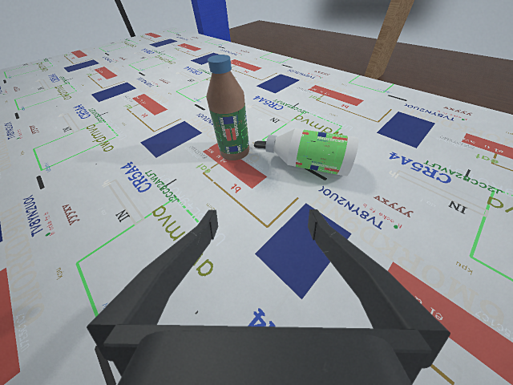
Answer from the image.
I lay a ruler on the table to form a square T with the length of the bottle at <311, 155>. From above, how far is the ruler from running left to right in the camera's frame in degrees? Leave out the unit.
68
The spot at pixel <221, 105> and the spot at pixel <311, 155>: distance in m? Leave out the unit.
0.150
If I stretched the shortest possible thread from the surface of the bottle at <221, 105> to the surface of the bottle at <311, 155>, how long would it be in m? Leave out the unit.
0.039
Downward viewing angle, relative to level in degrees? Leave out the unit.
51
